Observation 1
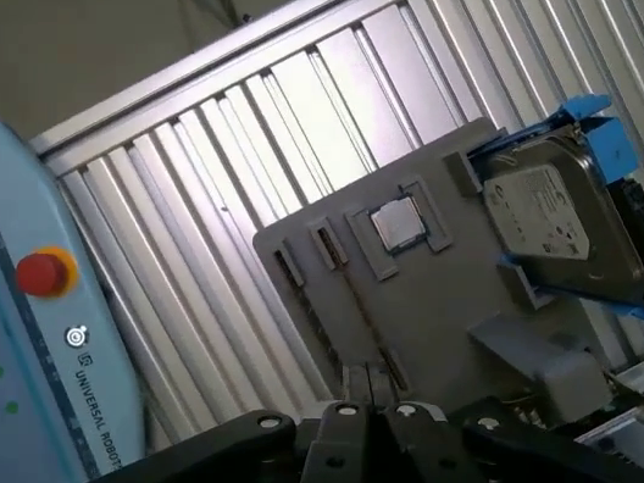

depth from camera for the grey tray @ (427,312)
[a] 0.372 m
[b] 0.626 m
[a]

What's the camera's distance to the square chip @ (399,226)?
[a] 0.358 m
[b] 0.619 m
[a]

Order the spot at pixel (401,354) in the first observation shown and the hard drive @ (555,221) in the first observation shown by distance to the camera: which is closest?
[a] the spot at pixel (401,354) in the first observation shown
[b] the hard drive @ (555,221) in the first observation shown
[b]

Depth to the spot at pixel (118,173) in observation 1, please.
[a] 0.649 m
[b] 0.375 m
[b]

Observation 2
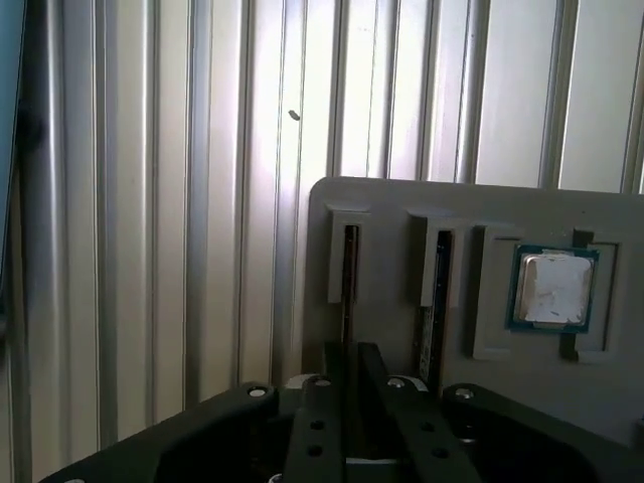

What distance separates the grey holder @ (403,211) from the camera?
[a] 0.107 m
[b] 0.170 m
[b]

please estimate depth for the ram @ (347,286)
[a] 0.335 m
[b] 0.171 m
[b]

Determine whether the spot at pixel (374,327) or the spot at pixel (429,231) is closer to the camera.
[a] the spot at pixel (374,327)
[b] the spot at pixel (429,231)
[b]

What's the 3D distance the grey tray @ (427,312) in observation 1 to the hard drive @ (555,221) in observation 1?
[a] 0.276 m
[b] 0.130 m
[b]

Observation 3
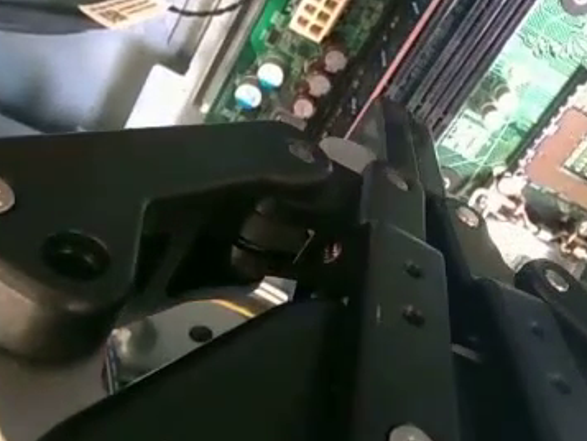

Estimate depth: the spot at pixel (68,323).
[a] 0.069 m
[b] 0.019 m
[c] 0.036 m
[a]

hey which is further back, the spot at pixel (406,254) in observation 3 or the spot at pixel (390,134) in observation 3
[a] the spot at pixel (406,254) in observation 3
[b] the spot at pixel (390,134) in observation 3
[b]

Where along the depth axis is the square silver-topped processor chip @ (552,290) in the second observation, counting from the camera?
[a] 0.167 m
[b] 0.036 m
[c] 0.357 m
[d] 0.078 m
[a]

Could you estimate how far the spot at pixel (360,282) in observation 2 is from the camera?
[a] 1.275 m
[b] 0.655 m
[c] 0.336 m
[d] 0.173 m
[d]

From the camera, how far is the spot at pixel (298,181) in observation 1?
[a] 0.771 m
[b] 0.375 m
[b]

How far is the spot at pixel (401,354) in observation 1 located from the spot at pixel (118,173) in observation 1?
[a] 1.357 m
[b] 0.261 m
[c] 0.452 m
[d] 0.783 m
[b]

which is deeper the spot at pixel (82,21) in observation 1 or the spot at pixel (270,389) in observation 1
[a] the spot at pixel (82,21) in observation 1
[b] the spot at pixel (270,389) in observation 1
[a]

